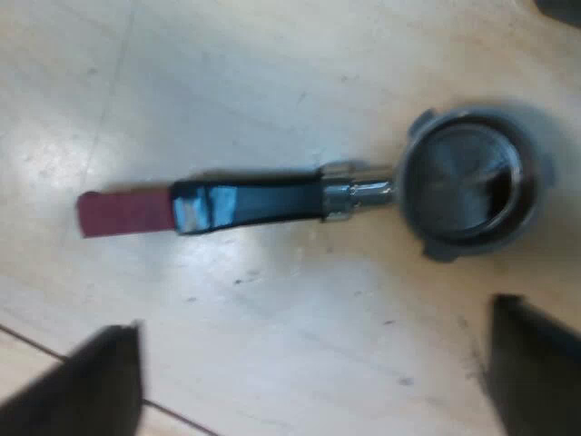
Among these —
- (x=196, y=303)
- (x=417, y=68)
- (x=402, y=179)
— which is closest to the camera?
(x=402, y=179)

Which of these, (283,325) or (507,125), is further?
(283,325)

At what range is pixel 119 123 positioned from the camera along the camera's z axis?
0.281m

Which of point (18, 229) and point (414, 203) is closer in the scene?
point (414, 203)

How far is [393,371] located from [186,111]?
166mm

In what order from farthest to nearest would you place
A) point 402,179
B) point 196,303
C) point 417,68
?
point 196,303, point 417,68, point 402,179

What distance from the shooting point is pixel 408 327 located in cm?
27.5

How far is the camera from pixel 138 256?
29.0cm

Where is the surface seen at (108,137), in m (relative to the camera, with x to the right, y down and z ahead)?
(-0.097, -0.046, 0.283)

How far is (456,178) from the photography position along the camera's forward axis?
0.250 meters

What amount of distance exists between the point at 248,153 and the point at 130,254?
0.082 meters

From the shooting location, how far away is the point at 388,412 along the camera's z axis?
0.927 feet

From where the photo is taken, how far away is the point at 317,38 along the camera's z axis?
0.262m

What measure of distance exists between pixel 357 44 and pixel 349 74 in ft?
0.045

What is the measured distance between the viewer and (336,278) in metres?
0.277

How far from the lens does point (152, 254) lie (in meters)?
0.289

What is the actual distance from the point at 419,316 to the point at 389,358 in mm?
26

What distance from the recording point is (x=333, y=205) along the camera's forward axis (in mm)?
251

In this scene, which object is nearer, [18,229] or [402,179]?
[402,179]

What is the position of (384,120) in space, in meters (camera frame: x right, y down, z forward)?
(0.041, -0.051, 0.263)

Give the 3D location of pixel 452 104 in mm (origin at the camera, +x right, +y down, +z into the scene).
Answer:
(71, -57, 258)

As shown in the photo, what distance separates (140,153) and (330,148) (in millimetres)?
97

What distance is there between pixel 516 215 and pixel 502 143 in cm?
3.1
